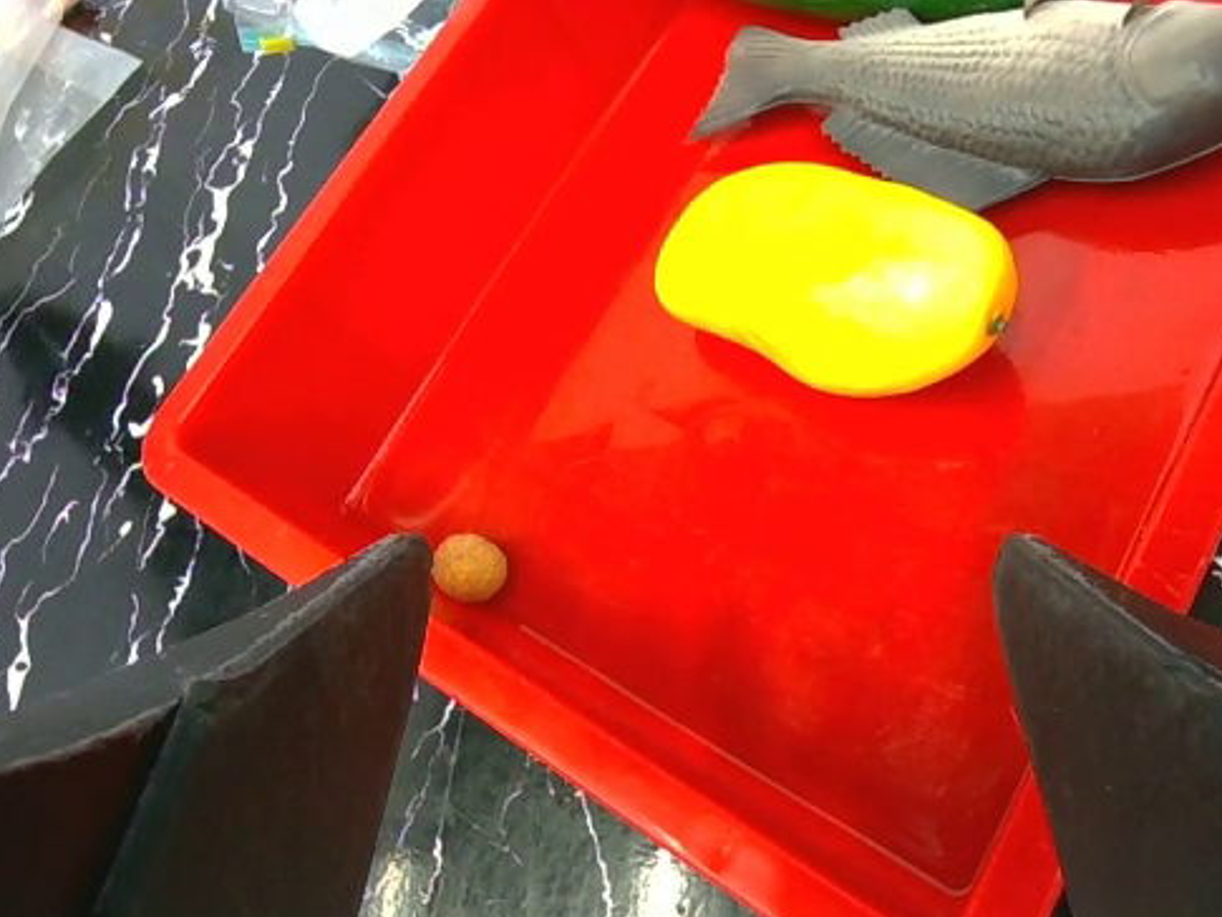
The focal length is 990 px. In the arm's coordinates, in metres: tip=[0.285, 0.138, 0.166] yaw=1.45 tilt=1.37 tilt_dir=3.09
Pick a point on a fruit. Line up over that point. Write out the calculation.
Fruit: at (870, 285)
Where the gripper would land: (896, 741)
Offset right in the picture ≈ 0.013 m (as if seen from straight overhead; perspective puts the point's pixel left of the landing spot)
Offset up in the picture ≈ 0.113 m
Picture right, in the arm's axes = (cos(yaw), sin(yaw)) = (cos(1.45), sin(1.45)) = (0.121, 0.993)
Picture up, in the arm's axes = (-sin(yaw), cos(yaw)) = (-0.993, 0.121)
Move = offset right × picture right + offset up × picture up = 0.013 × (0.121, 0.993) + 0.113 × (-0.993, 0.121) = (-0.111, 0.027) m
Goal = tip + move = (0.285, 0.138) + (-0.111, 0.027) = (0.174, 0.165) m
Length of the move = √((-0.111)² + 0.027²) = 0.114 m
Lined up already (within 0.02 m)? 0.114 ≥ 0.02, so no
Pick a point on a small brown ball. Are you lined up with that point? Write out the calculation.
Small brown ball: at (467, 568)
Where the gripper would land: (896, 741)
Offset right in the picture ≈ -0.129 m
Offset up in the picture ≈ 0.059 m
Picture right, in the arm's axes = (cos(yaw), sin(yaw)) = (cos(1.45), sin(1.45)) = (0.121, 0.993)
Picture up, in the arm's axes = (-sin(yaw), cos(yaw)) = (-0.993, 0.121)
Move = offset right × picture right + offset up × picture up = -0.129 × (0.121, 0.993) + 0.059 × (-0.993, 0.121) = (-0.074, -0.121) m
Goal = tip + move = (0.285, 0.138) + (-0.074, -0.121) = (0.211, 0.017) m
Length of the move = √((-0.074)² + (-0.121)²) = 0.142 m
Lined up (within 0.02 m)? 0.142 ≥ 0.02, so no
